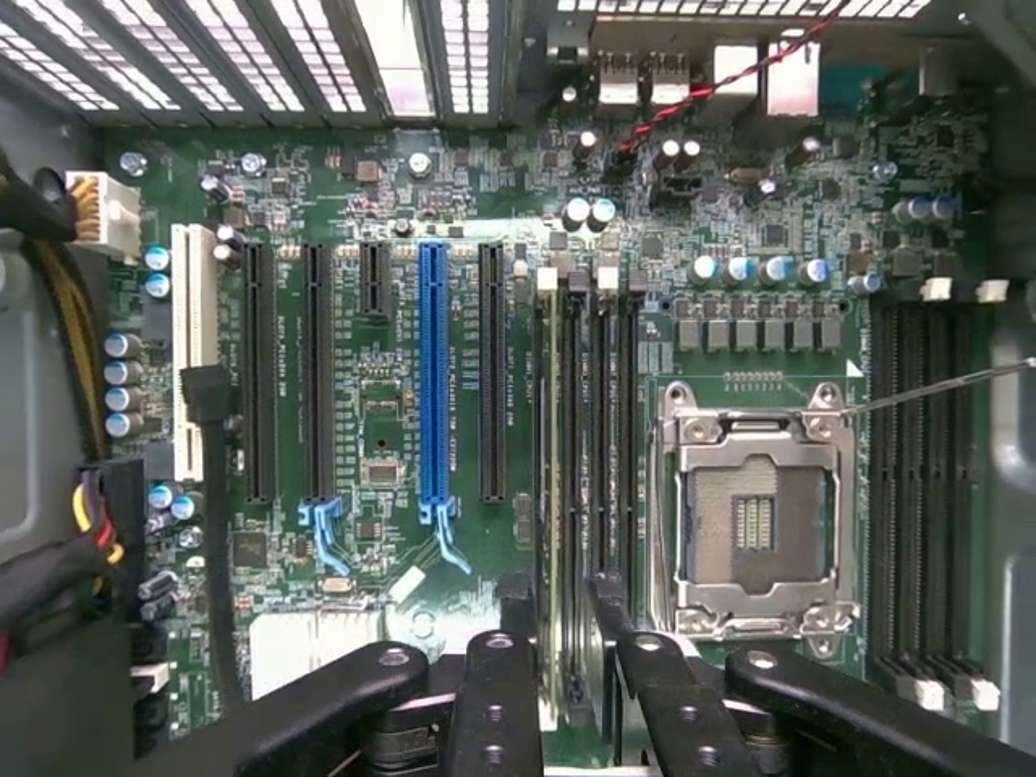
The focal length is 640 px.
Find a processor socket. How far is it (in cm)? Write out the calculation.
Pixel: (761, 497)
Opposite edges: (754, 410), (759, 636)
Span in pixels = √((759 - 754)² + (636 - 410)²) = 226 px
Physical span ≈ 8.2 cm
Depth = focal length × physical span / span in pixels = 640 × 8.2 / 226 = 23.2 cm
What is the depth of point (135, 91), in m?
0.196
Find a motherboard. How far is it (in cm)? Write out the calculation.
Pixel: (544, 355)
Opposite edges: (143, 458), (986, 421)
Span in pixels = √((986 - 143)² + (458 - 421)²) = 844 px
Physical span ≈ 30.7 cm
Depth = focal length × physical span / span in pixels = 640 × 30.7 / 844 = 23.3 cm
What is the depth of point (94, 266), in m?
0.213
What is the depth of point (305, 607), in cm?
22.7
